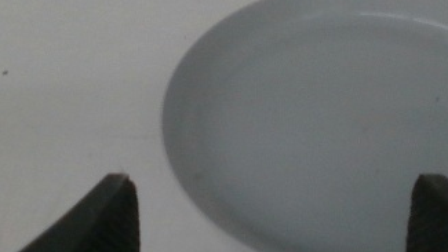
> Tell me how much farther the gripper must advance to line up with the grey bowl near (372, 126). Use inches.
6.3 inches
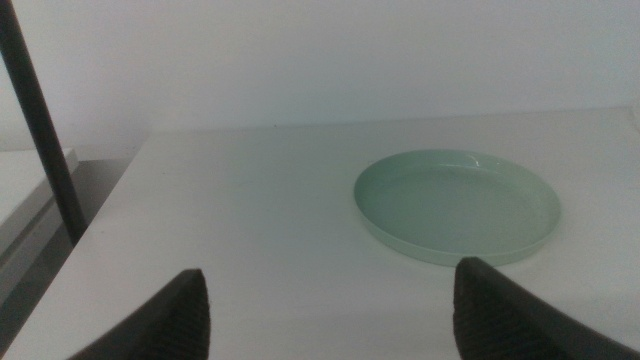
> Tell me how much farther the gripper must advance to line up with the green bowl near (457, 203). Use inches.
11.7 inches
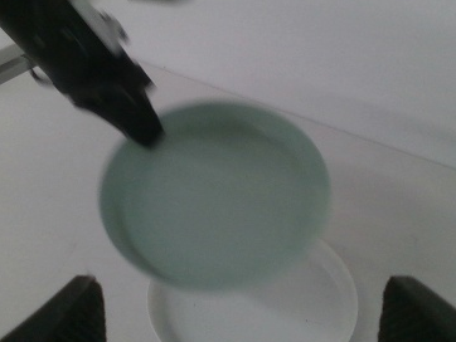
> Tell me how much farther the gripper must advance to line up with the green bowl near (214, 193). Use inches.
13.0 inches
